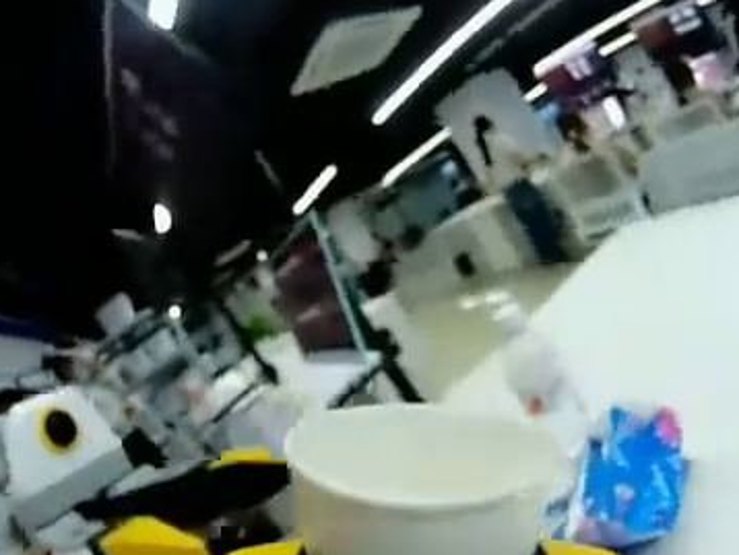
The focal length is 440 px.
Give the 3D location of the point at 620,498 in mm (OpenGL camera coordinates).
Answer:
(196, -168, -269)

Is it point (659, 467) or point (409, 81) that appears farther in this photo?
point (409, 81)

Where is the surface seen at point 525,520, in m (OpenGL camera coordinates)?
(0.030, -0.046, -0.071)

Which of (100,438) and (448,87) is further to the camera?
(448,87)

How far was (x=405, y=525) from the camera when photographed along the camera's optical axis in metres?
0.07

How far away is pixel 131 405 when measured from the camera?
217.5 centimetres

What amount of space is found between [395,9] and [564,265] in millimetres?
2643

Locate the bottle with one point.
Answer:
[541,382]

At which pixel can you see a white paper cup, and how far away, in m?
[418,537], 0.066 m

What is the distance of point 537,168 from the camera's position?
344.4cm

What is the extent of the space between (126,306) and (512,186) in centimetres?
412.5

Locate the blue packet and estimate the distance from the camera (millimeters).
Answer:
(628, 475), 286 millimeters

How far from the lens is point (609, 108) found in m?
3.10

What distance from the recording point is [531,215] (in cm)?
359.6

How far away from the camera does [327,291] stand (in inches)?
27.35

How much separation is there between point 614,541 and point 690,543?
6.7 centimetres

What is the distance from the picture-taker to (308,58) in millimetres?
3060

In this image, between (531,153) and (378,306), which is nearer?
(378,306)

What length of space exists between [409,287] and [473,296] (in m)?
1.06

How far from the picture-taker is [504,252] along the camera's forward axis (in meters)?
4.37
